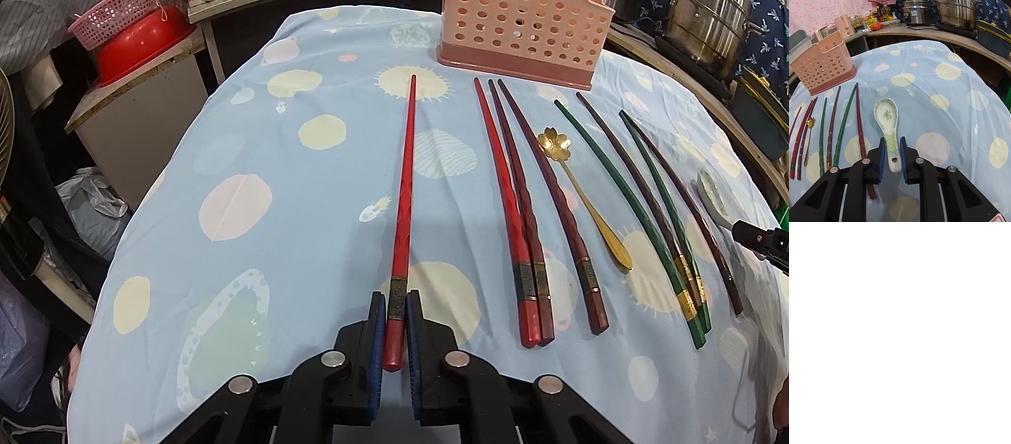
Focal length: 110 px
Who is nearer to the camera, the light blue spotted cloth at pixel (943, 105) or the holder at pixel (824, 65)? the light blue spotted cloth
How far is it from the light blue spotted cloth at pixel (943, 105) over to the white-and-green ceramic spoon at pixel (888, 119)? A rough figure will do. 9 cm
Please report the distance between the lens and the white-and-green ceramic spoon at pixel (888, 119). A rough figure will do. 16 cm
